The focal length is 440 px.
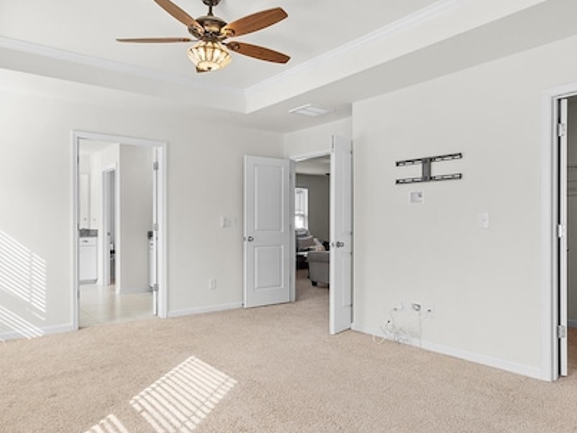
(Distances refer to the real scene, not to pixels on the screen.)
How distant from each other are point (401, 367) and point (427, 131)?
207 cm

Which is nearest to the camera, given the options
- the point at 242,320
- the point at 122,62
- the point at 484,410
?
the point at 484,410

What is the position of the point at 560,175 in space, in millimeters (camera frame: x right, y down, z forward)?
(1974, -294, 3301)

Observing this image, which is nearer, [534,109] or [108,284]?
[534,109]

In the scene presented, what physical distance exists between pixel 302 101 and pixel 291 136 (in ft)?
5.52

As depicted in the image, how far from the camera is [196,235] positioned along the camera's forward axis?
219 inches

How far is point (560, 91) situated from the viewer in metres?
3.21

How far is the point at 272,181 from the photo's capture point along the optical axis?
6.19 metres

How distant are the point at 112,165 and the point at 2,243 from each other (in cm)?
332

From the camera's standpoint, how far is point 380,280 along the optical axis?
14.6 feet

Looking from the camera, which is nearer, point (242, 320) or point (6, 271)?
point (6, 271)

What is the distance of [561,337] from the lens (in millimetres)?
3306

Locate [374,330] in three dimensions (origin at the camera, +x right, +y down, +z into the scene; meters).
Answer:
(0.87, 1.16, 4.53)

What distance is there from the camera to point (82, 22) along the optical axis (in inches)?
132

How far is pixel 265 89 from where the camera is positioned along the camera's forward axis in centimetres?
491

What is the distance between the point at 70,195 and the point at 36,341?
1.50 metres

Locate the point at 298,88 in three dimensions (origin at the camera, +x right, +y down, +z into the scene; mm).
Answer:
(94, -1272, 4459)

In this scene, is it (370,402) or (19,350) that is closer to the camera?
(370,402)

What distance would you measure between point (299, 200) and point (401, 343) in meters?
7.71

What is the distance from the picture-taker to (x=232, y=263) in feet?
19.3

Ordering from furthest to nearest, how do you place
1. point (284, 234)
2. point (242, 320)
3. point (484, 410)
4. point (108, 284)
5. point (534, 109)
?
point (108, 284), point (284, 234), point (242, 320), point (534, 109), point (484, 410)

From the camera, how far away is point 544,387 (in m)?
3.09

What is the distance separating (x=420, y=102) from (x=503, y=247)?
4.90 feet
